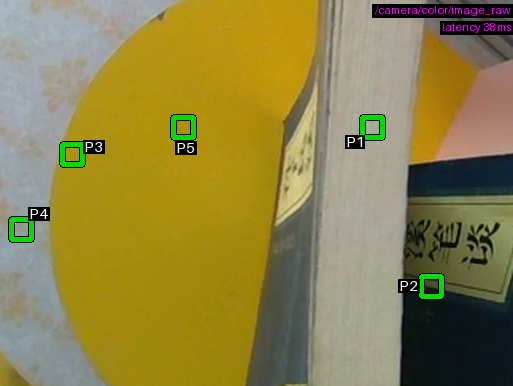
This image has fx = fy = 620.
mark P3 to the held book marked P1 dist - 18.6 centimetres
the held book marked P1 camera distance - 6.2 centimetres
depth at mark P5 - 24.0 centimetres
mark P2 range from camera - 18.2 centimetres
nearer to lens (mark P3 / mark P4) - mark P3
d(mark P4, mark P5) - 46.3 centimetres
